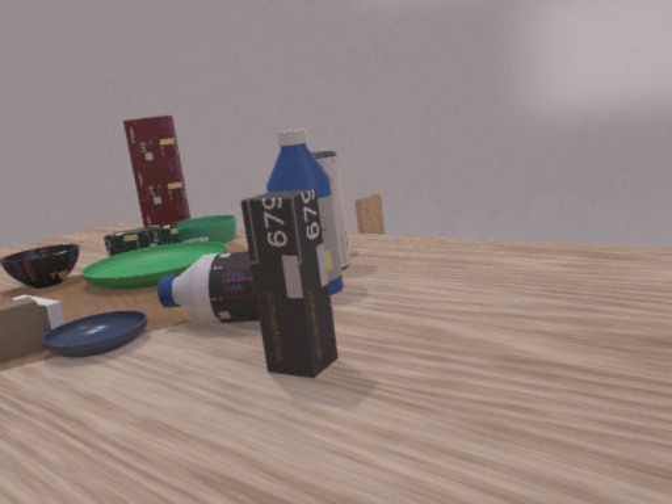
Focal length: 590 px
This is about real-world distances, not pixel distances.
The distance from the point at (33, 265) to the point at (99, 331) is 25.0 centimetres.
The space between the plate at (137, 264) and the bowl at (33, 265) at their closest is 2.2 centimetres.
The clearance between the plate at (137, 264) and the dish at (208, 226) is 5.2 centimetres.
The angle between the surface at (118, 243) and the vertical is 0°.
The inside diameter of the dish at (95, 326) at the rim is 8.4 centimetres.
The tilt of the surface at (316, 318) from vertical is 0°.
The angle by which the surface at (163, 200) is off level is 90°.
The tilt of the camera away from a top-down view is 77°.
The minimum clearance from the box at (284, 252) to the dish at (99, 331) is 14.8 centimetres.
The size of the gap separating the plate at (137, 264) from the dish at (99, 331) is 12.1 centimetres.
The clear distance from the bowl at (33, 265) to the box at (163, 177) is 18.2 centimetres.
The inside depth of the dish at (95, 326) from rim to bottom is 1.4 centimetres.
